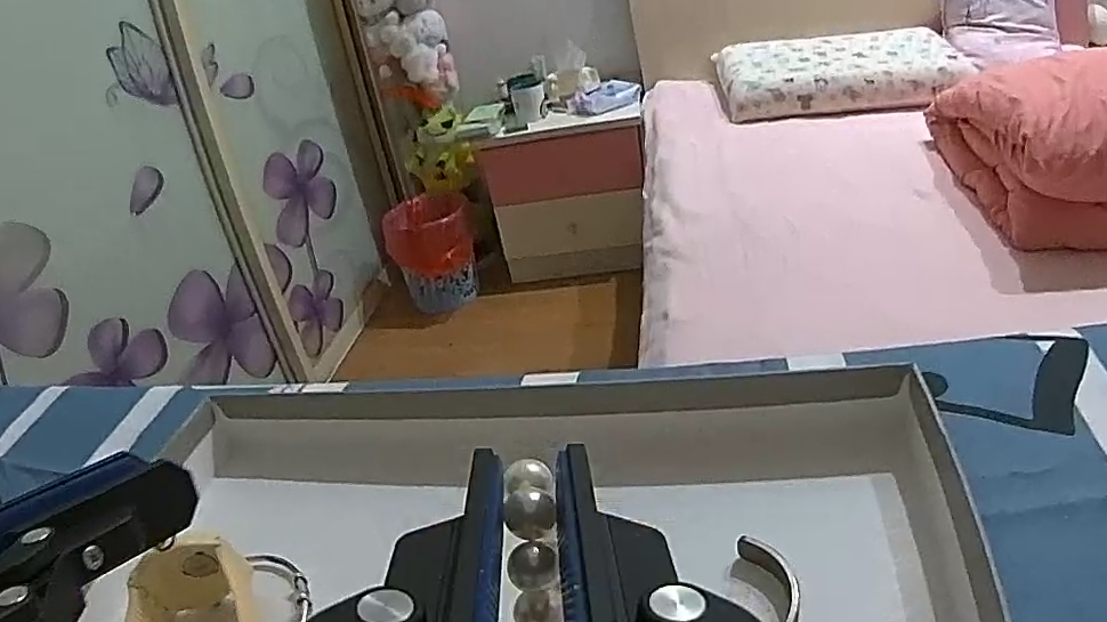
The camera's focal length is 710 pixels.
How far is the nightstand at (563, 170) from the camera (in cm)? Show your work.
Real size ≈ 46.7 cm
Edge pixels: (556, 111), (578, 276)
Size in the image = √((578 - 556)² + (276 - 111)²) = 166 px
Depth = focal length × real size / size in the image = 710 × 46.7 / 166 = 199.7 cm
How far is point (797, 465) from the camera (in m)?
0.252
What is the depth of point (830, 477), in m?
0.244
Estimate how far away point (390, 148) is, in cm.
222.4
